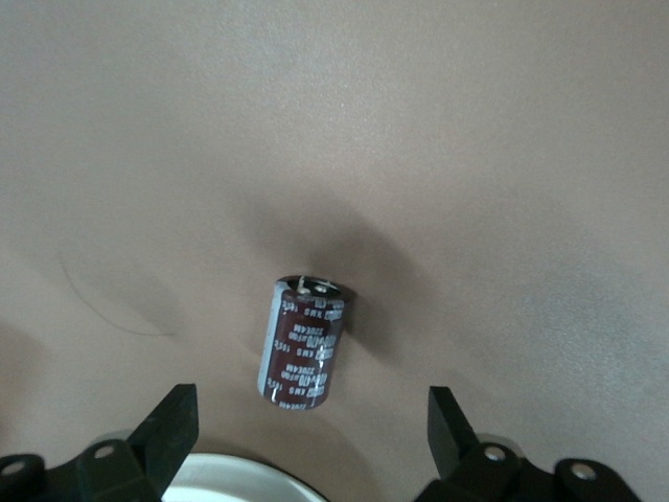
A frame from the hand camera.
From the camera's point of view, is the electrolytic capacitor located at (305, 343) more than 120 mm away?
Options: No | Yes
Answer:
Yes
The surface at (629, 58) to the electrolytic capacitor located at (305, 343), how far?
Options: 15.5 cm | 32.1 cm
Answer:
15.5 cm
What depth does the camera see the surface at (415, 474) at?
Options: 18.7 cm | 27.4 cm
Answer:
18.7 cm
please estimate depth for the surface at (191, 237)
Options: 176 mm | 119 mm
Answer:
176 mm
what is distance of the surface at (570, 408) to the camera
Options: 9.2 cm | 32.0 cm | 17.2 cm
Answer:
17.2 cm
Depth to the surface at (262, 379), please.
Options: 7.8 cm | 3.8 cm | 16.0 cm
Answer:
16.0 cm
